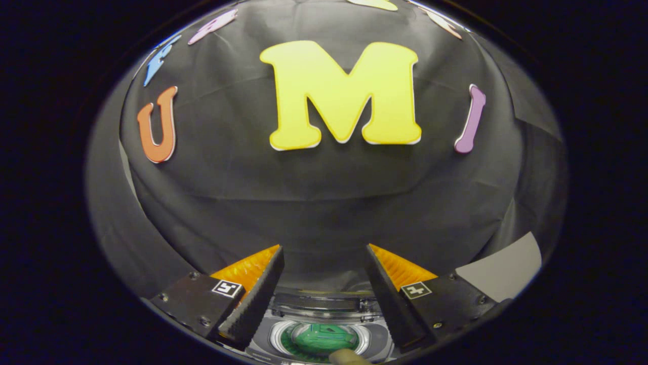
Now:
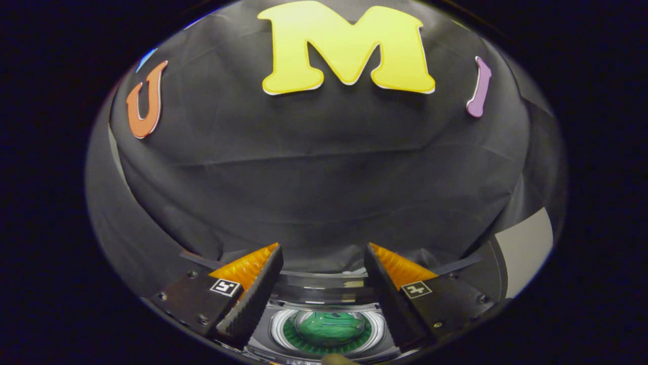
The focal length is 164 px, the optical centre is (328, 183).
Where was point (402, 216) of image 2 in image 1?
[394, 247]
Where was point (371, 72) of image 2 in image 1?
[363, 128]
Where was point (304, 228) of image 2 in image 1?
[304, 257]
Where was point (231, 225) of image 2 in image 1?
[238, 249]
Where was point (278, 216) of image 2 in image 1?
[281, 245]
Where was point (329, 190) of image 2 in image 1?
[326, 226]
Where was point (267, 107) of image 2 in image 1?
[273, 156]
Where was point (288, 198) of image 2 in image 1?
[291, 232]
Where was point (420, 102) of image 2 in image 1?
[408, 149]
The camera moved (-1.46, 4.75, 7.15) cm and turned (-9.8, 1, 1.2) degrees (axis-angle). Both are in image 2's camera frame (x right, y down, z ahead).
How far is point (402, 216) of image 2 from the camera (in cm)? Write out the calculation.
Match in image 1: (394, 247)
Lens distortion: too large to triangulate
Depth by eye ~ 54.3 cm
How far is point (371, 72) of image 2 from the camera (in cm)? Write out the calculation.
Match in image 1: (363, 128)
Lens distortion: too large to triangulate
Depth by eye ~ 22.9 cm
